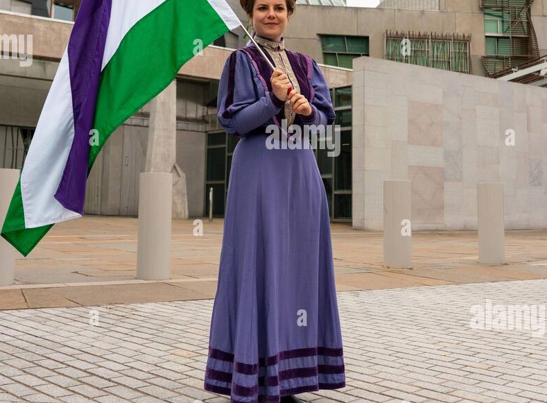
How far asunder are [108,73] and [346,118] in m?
17.9

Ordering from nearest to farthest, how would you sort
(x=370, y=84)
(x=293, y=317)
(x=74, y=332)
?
(x=293, y=317) < (x=74, y=332) < (x=370, y=84)

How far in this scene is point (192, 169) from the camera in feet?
93.8

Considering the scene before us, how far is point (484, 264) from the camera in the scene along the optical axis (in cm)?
1029

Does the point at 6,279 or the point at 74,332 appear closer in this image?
the point at 74,332

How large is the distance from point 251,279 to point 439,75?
19579 millimetres

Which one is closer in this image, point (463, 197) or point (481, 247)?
point (481, 247)

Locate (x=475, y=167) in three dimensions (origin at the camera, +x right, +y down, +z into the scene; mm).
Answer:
(6980, -1174, 21746)

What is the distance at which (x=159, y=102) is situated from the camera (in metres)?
22.9

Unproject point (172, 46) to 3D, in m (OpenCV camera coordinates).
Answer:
(-0.53, -0.81, 3.33)

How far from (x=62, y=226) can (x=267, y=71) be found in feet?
52.7

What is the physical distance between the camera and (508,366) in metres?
3.94

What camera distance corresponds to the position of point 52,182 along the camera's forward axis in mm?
3432

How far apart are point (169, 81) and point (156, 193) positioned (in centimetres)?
466

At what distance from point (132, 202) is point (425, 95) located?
13523 mm

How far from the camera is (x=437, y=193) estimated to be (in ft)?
68.1

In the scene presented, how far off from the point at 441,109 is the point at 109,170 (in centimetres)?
1413

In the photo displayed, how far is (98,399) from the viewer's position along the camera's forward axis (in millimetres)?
3154

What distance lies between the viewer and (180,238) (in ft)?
48.8

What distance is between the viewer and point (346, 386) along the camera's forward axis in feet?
11.5

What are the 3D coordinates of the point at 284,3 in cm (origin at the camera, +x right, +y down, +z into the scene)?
(6, -98, 311)

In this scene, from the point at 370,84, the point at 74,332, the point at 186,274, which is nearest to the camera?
the point at 74,332

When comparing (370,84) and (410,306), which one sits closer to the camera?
(410,306)
